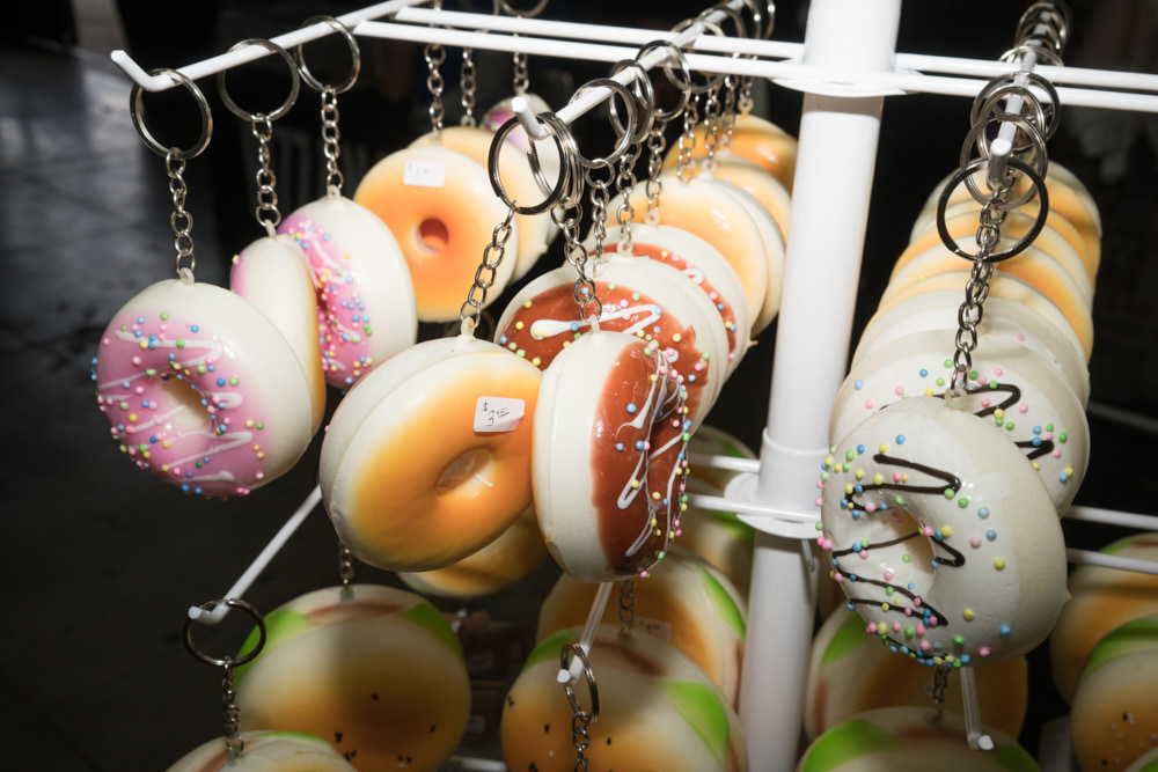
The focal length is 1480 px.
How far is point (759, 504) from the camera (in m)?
0.522
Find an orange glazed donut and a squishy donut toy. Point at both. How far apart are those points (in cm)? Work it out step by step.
Orange glazed donut: at (431, 453), depth ~ 41.2 cm
Squishy donut toy: at (942, 536), depth ~ 38.3 cm
Difference in the image plane ~ 13.7 cm
Depth difference = 41.2 - 38.3 = 2.9 cm
Total distance = sqrt(difference in the image plane**2 + depth difference**2) = sqrt(13.7**2 + 2.9**2) = 14.0 cm
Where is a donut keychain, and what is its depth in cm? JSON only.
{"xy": [200, 365], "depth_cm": 45.2}
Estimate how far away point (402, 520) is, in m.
0.418
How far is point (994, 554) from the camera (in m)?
0.377
